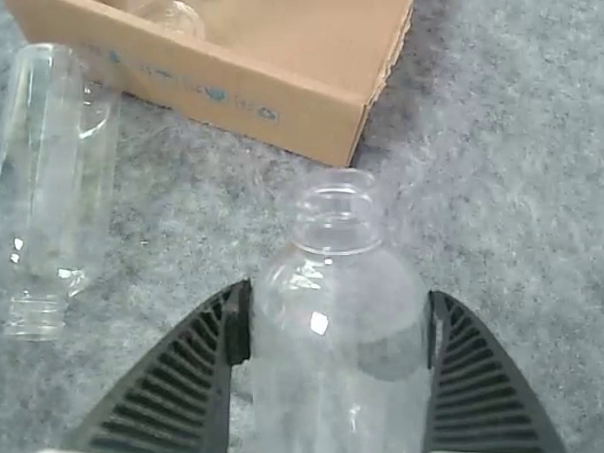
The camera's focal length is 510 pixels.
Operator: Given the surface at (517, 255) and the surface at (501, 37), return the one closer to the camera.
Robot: the surface at (517, 255)
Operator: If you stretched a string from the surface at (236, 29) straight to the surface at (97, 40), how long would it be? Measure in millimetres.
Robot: 79 mm
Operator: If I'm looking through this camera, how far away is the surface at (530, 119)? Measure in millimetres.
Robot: 256 mm
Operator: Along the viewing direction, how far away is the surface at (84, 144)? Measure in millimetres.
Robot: 240 mm
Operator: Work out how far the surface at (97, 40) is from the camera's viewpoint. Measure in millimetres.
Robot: 223 mm
